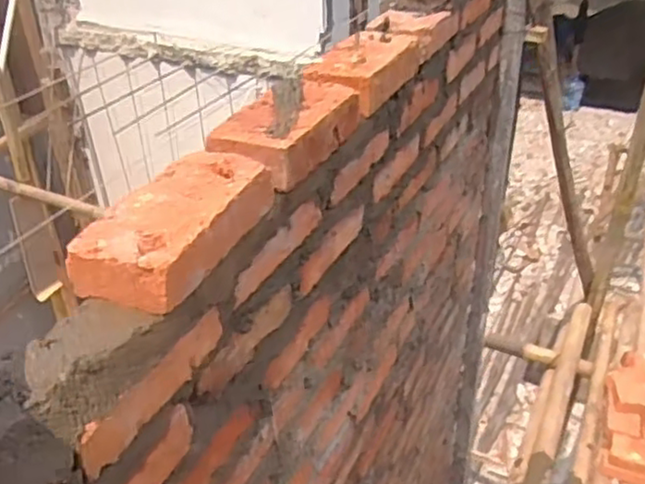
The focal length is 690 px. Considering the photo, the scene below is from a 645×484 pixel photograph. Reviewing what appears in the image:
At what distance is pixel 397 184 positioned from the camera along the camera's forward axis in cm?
83.9

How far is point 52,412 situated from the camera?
0.38 metres

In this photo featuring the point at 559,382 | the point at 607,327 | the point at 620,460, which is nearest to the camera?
the point at 620,460

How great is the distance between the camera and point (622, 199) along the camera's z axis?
6.701 feet

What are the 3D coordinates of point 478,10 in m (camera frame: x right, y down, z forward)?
(0.227, -0.338, 1.004)

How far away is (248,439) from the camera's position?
605 millimetres

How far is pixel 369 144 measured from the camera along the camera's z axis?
721 millimetres

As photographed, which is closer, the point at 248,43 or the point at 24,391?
the point at 24,391

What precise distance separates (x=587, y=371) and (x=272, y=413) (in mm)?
1638

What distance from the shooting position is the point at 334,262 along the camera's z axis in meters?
0.70

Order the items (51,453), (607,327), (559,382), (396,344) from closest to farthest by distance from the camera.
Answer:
1. (51,453)
2. (396,344)
3. (559,382)
4. (607,327)

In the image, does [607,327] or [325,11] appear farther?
[325,11]

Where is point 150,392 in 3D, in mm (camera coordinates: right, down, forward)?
(-112, 97, 446)

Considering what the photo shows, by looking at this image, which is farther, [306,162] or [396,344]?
[396,344]

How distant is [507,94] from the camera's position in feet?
4.01

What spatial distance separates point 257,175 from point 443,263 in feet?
2.26

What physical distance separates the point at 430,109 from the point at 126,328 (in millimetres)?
580

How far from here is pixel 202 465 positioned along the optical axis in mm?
542

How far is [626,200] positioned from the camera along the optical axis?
2027 mm

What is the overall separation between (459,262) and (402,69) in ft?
1.92

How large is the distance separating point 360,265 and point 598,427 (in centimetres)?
126.0

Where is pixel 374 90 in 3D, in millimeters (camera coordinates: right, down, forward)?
(53, -152, 693)

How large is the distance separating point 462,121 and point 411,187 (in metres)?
0.23
